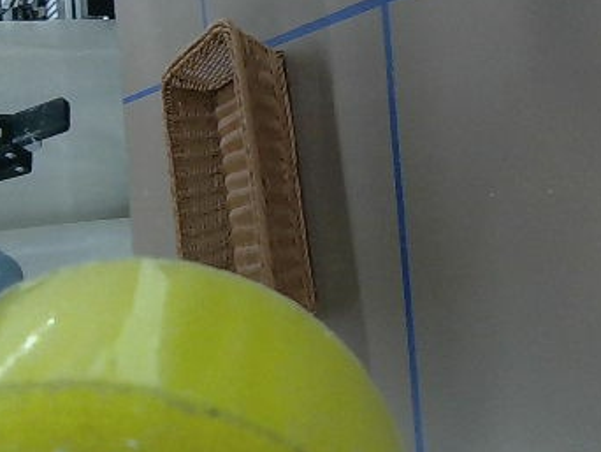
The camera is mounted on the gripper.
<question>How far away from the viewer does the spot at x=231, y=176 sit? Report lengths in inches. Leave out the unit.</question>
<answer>37.4</answer>
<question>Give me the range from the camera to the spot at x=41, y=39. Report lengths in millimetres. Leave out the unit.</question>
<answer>1910</answer>
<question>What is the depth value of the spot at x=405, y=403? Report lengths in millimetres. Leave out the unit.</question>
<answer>697</answer>
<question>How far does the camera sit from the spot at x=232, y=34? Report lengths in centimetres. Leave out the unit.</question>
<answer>77.9</answer>
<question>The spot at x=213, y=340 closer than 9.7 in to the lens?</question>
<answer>Yes.</answer>
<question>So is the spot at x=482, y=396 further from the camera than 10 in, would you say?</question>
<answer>Yes.</answer>
